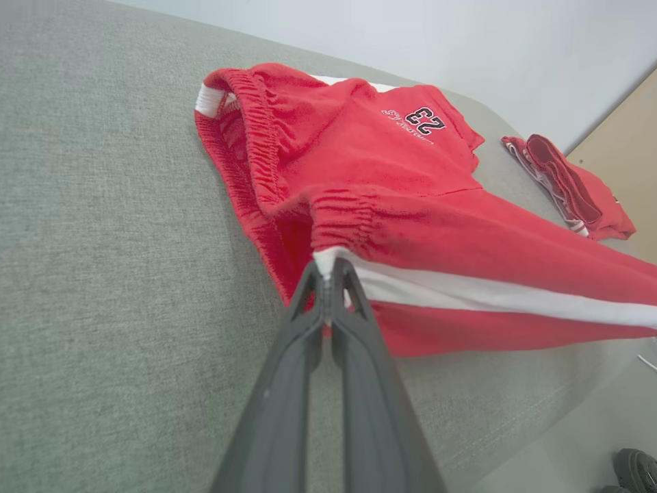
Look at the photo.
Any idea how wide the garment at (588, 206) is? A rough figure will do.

5 cm

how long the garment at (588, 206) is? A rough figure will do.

17 cm

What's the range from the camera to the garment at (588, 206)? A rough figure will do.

39 cm

